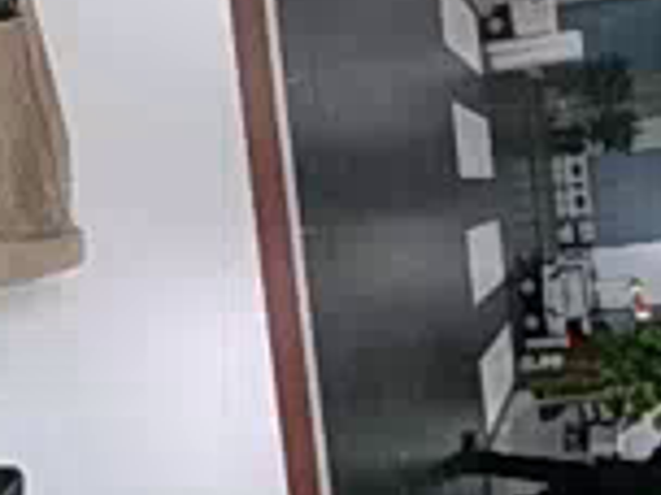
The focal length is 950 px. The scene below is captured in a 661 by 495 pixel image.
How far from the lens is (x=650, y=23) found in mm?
9188

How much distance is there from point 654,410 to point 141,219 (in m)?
8.88

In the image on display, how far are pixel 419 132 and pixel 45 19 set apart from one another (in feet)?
16.78

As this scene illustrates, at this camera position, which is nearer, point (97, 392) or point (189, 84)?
point (97, 392)

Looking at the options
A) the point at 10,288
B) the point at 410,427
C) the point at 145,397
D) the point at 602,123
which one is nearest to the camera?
the point at 10,288

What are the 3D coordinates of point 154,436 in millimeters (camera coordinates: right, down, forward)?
(-87, 94, 479)

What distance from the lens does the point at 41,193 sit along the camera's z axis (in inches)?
15.13

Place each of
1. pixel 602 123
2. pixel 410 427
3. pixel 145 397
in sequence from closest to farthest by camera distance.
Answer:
pixel 145 397
pixel 410 427
pixel 602 123

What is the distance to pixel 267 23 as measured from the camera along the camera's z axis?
3.16 meters

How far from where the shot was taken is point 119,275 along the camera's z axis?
46.0 centimetres

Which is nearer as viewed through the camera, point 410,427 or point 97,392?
point 97,392

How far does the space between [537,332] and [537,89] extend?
8.186 ft

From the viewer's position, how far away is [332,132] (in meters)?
3.78

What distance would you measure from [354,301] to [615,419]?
5.63 metres

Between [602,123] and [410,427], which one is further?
[602,123]

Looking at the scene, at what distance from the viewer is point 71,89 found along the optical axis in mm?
432

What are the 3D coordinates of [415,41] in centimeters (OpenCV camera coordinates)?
(51.7, -124.4, 565.6)

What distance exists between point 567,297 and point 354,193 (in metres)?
5.79

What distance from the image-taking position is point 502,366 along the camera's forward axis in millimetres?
7602

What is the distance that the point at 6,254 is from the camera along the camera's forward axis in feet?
1.16

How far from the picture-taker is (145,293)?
0.48 metres

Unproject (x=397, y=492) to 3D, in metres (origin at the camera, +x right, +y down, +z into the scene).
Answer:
(0.304, 1.085, 4.174)

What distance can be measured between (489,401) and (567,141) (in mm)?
3782
